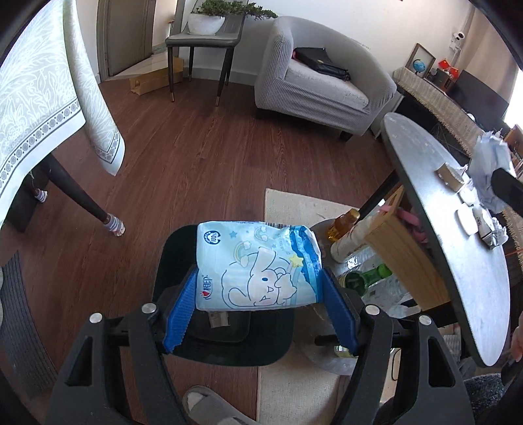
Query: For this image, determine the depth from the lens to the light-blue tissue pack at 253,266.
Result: 110 millimetres
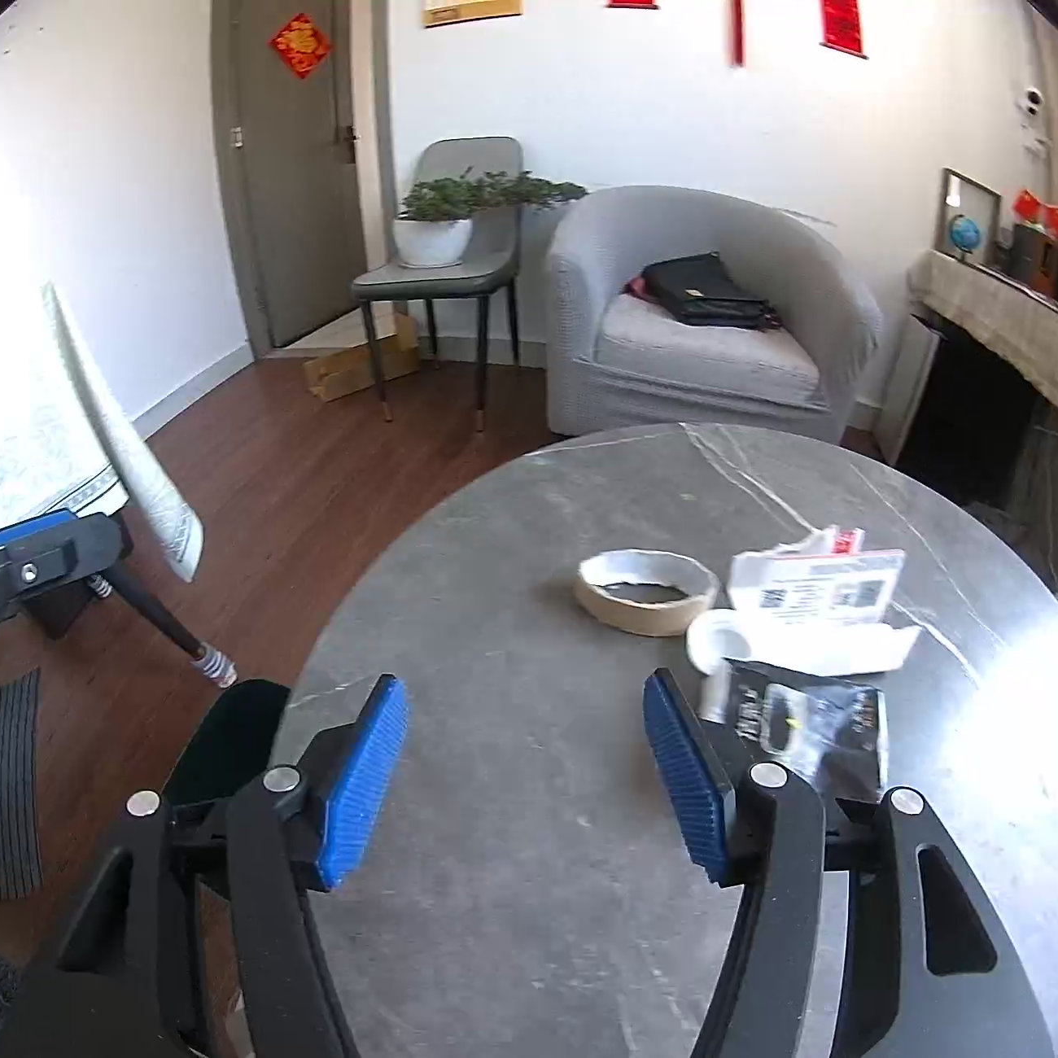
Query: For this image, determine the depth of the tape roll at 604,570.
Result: 220 millimetres
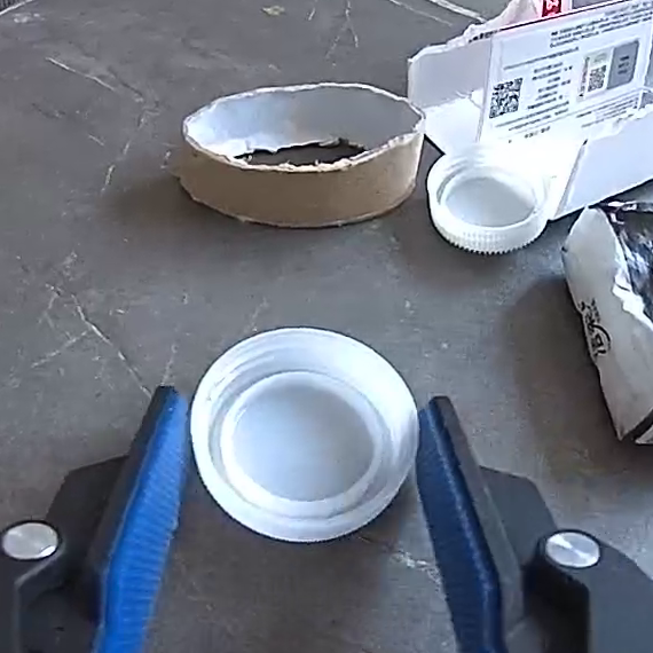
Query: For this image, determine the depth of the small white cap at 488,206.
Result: 173 millimetres
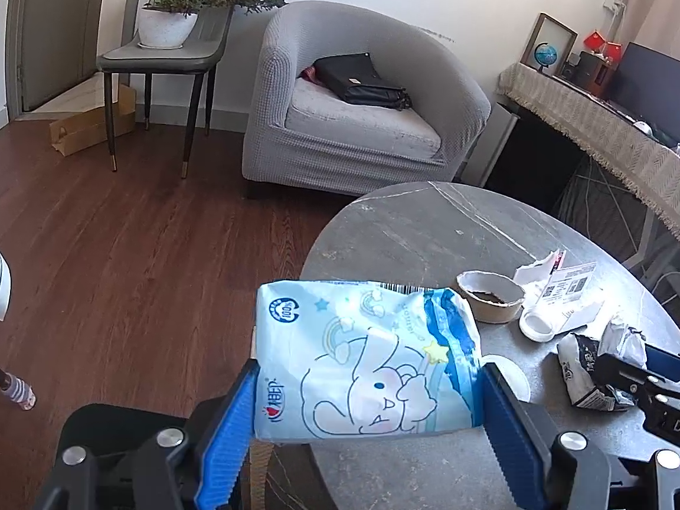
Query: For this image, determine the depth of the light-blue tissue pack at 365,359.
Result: 111 millimetres
